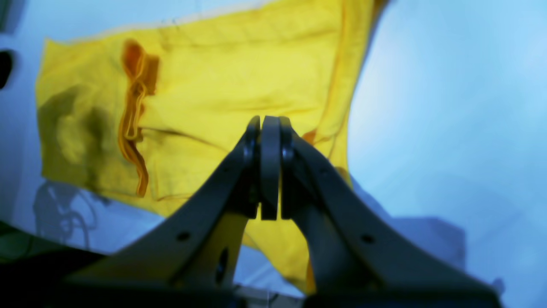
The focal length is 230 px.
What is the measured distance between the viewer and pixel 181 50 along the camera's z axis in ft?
0.868

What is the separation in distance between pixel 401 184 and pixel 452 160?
0.040m

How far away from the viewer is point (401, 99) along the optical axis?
0.186 m

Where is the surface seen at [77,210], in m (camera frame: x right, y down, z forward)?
(-0.305, 0.087, 0.359)

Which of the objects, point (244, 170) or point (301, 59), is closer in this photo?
point (244, 170)

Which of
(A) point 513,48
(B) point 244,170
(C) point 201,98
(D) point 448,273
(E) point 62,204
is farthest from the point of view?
(E) point 62,204

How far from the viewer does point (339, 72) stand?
0.194 meters

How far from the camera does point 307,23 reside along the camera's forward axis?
0.663 ft

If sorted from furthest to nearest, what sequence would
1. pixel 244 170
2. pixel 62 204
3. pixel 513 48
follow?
pixel 62 204
pixel 513 48
pixel 244 170

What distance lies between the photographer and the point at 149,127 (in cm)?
26.8

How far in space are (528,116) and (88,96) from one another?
444mm

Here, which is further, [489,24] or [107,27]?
[107,27]

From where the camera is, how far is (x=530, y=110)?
0.516 ft

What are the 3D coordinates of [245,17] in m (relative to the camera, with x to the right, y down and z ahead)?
(-0.028, -0.134, 0.229)

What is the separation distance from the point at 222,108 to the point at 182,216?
0.621 feet

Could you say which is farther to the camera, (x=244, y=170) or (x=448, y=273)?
(x=244, y=170)

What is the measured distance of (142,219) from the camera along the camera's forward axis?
304 millimetres

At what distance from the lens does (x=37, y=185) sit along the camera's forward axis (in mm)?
400

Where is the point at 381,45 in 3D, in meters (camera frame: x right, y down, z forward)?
(0.088, -0.088, 0.191)

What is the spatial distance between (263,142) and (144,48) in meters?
0.269

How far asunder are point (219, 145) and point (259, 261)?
0.126 meters

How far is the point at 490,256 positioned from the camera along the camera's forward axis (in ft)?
0.558

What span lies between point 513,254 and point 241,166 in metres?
0.212
